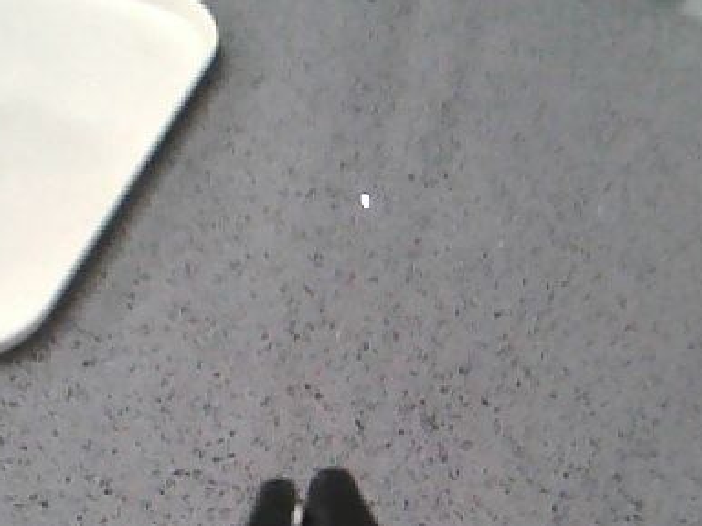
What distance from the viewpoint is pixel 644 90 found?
1.569 ft

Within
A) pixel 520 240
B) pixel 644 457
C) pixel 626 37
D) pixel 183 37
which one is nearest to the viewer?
pixel 644 457

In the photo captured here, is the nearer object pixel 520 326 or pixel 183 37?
pixel 520 326

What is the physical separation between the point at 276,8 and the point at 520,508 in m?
0.276

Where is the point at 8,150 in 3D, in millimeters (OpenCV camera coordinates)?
(-134, -44, 349)

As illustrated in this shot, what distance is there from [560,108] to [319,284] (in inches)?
7.01

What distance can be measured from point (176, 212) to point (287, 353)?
0.076m

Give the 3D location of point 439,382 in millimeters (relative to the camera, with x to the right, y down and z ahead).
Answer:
(32, 43, 325)

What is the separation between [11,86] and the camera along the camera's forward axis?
0.373m

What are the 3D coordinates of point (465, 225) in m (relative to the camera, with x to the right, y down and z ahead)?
(0.048, -0.016, 0.383)

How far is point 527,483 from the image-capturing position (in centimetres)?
30.6

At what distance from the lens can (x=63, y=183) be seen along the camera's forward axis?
1.130 ft

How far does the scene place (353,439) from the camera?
302 millimetres

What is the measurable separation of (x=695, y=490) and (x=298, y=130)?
213 millimetres

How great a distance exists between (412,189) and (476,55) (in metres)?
0.112

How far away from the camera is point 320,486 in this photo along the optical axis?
0.354ft

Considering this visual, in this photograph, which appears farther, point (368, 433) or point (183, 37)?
point (183, 37)

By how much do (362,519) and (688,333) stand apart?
303 millimetres

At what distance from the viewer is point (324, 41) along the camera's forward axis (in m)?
0.446

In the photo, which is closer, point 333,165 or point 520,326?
point 520,326

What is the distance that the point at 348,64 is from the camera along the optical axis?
43.8 centimetres

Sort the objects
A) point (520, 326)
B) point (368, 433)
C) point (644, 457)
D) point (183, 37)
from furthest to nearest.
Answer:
point (183, 37)
point (520, 326)
point (644, 457)
point (368, 433)

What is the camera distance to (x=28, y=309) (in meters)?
0.300
